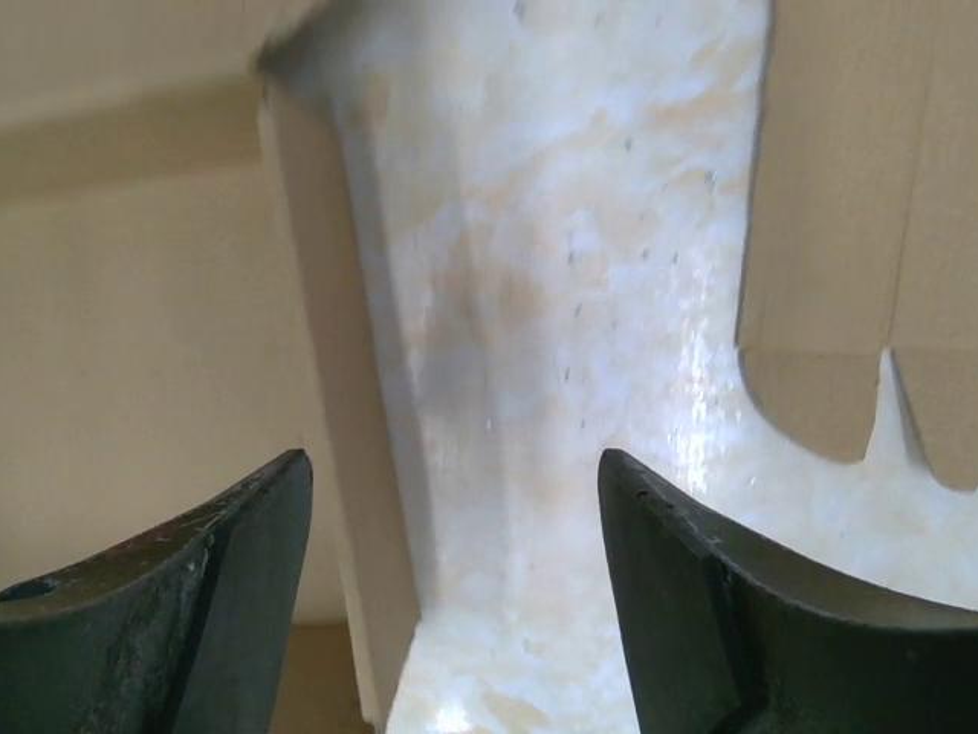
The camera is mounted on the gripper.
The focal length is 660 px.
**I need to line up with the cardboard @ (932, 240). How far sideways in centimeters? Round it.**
Right 16 centimetres.

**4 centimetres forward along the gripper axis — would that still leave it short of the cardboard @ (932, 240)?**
Yes.

